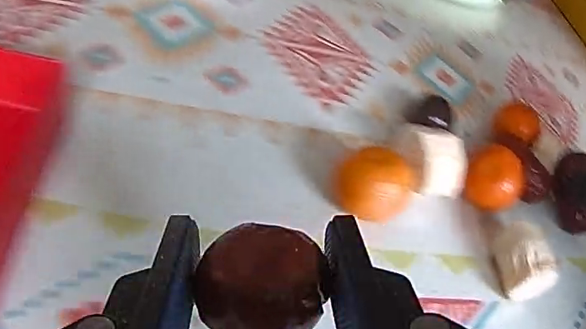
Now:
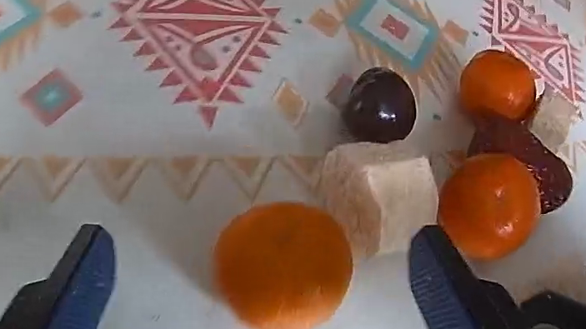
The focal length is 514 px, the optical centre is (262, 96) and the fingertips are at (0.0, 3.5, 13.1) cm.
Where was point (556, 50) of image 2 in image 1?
[560, 110]
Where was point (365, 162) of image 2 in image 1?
[423, 132]
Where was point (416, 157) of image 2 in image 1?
[454, 139]
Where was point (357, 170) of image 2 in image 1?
[417, 136]
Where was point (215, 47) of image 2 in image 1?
[330, 70]
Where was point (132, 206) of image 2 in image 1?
[282, 147]
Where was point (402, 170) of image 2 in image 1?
[445, 142]
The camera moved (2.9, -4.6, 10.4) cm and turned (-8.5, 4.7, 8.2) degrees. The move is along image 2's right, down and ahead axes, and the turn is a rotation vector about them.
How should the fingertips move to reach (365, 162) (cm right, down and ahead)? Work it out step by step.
Match in image 1: (423, 132)
Lens distortion: small
Without the rotation = (423, 132) rotated by (8.5, -4.7, -8.2) degrees = (376, 36)
Shift in y = 36 - 162 = -126 px
Pixels from centre = 36 - 96 = -60 px
Depth = (focal length * move down - pixels from centre * move ahead) / shift = (514 * (-4.6) - (-60) * 10.4) / (-126) = (-2364.4 - (-624)) / (-126) = -1740.4 / (-126) = 13.8 cm
Right of the camera = (x - centre x) * depth / focal length = (365 - 262) * 13.8 / 514 = 2.8 cm
Down from the camera = (y - centre y) * depth / focal length = (162 - 96) * 13.8 / 514 = 1.8 cm
Offset = (right, down, depth) - fingertips = (2.8, 1.8, 13.8) - (0.0, 3.5, 13.1) = (2.8, -1.7, 0.7) cm
Would the fingertips close on that exact spot? maybe
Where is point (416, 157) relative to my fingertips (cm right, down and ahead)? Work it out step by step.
Match in image 1: (454, 139)
Lens distortion: small
Without the rotation = (454, 139) rotated by (8.5, -4.7, -8.2) degrees = (406, 38)
Shift in y = 38 - 157 = -119 px
Pixels from centre = 38 - 96 = -58 px
Depth = (focal length * move down - pixels from centre * move ahead) / shift = (514 * (-4.6) - (-58) * 10.4) / (-119) = (-2364.4 - (-603.2)) / (-119) = -1761.2 / (-119) = 14.8 cm
Right of the camera ~ 4.6 cm
Down from the camera ~ 1.8 cm
Offset = (right, down, depth) - fingertips = (4.6, 1.8, 14.8) - (0.0, 3.5, 13.1) = (4.6, -1.7, 1.7) cm
Would the fingertips close on that exact spot? no
